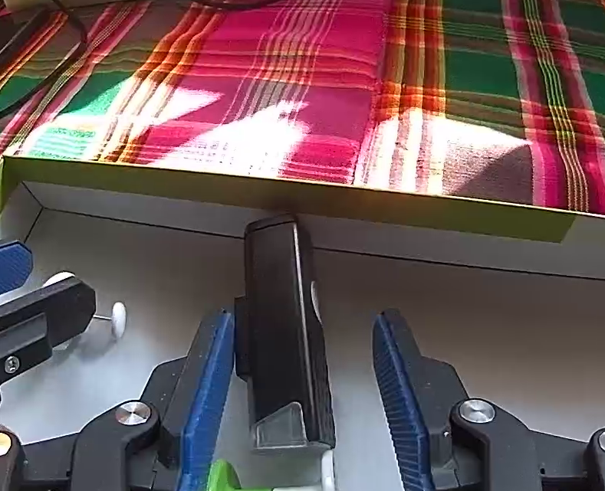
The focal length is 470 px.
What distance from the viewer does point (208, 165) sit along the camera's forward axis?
188 mm

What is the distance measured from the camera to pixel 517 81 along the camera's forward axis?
0.200m

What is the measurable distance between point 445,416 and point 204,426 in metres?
0.045

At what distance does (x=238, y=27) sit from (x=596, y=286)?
221 mm

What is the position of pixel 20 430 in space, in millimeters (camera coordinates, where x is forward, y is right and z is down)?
(134, -97, 67)

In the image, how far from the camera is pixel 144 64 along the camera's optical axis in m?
0.233

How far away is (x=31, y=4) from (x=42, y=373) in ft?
1.017

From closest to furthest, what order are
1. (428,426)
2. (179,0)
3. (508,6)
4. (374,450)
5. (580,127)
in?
(428,426), (374,450), (580,127), (508,6), (179,0)

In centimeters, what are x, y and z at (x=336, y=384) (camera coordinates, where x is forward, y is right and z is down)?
(13.6, 1.0, 4.1)

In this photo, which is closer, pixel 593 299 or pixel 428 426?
pixel 428 426

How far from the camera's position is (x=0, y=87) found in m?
0.251

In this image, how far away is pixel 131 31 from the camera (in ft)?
0.856

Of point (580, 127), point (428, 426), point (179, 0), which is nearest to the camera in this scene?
point (428, 426)

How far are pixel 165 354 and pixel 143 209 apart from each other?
0.053 m

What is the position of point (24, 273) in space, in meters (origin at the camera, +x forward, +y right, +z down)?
(0.148, -0.099, 0.012)

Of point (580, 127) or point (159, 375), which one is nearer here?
point (159, 375)

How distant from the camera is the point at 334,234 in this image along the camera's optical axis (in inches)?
5.82

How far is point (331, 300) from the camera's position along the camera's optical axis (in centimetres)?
14.9

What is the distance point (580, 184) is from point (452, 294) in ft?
0.250

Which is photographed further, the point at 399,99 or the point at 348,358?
the point at 399,99

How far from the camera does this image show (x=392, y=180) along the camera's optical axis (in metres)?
0.174

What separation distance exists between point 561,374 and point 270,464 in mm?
91

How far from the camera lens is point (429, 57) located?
216 millimetres
